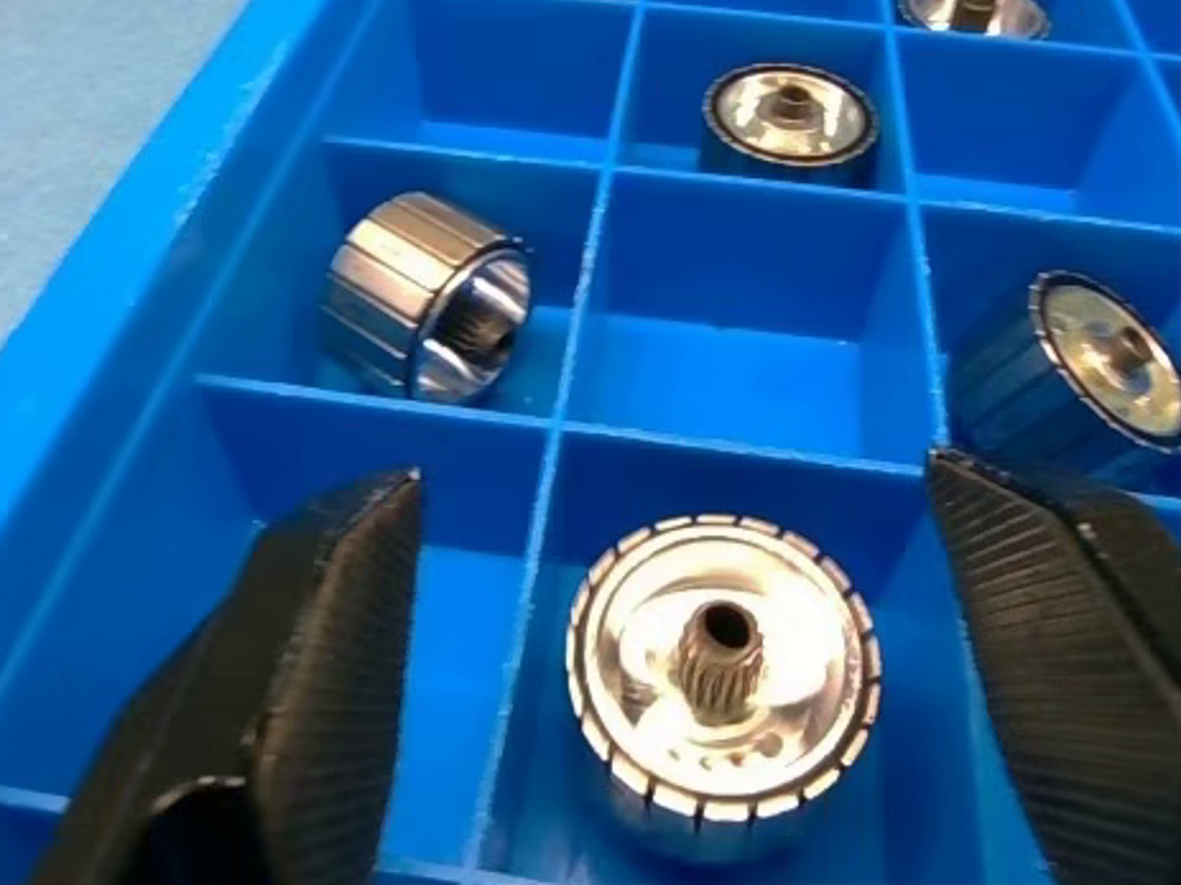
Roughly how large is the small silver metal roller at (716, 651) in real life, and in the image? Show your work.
True span ≈ 4.1 cm
Opposite edges: (665, 522), (791, 837)
Span in pixels = √((791 - 665)² + (837 - 522)²) = 339 px
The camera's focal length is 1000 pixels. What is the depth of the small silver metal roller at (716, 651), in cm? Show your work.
Depth = focal length · true span / span in pixels = 1000 · 4.1 / 339 = 12.1 cm
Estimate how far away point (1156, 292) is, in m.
0.172
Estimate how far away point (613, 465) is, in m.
0.140
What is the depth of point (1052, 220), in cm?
16.5
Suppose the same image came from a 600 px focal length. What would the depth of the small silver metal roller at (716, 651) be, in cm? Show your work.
Depth = focal length · true span / span in pixels = 600 · 4.1 / 339 = 7.3 cm
